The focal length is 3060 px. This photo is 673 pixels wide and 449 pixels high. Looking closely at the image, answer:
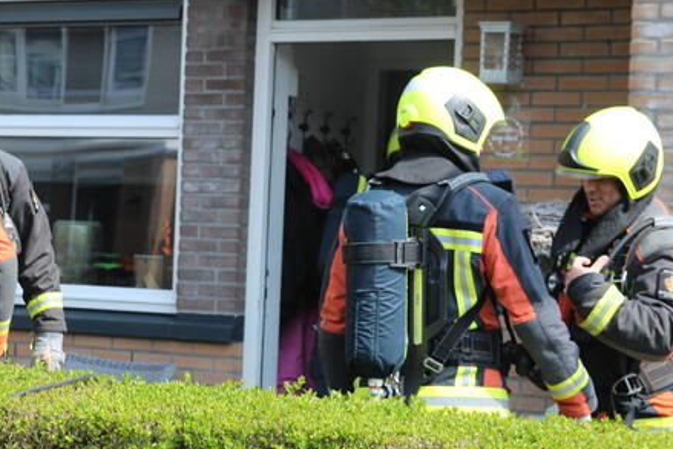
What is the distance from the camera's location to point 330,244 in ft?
50.0

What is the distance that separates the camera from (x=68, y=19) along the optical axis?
58.6ft

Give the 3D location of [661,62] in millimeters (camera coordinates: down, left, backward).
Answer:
(-711, -1421, -13406)

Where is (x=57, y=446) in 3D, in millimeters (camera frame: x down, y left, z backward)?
(552, 693, -7584)

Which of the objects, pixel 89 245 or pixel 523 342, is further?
pixel 89 245

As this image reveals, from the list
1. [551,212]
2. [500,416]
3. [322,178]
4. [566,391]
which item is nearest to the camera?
[500,416]

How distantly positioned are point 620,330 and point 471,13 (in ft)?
19.5

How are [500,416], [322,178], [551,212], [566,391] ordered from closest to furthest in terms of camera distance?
1. [500,416]
2. [566,391]
3. [551,212]
4. [322,178]

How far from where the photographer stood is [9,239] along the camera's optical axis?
1208 cm

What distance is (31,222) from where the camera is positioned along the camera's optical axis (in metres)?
12.6

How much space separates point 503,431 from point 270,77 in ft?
32.0

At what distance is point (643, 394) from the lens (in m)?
10.3

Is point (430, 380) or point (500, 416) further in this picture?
point (430, 380)

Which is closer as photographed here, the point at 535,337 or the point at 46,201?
the point at 535,337

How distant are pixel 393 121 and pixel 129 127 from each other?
3120 millimetres

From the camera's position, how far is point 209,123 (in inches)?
666

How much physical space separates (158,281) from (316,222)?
968 millimetres

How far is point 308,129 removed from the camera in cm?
1862

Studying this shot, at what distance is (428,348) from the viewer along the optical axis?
9.37 meters

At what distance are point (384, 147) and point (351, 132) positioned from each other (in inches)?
11.2

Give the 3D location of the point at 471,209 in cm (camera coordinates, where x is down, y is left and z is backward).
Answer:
(-5, -41, -930)

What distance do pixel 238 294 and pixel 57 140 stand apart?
2.02 metres

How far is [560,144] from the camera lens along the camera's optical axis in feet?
48.8
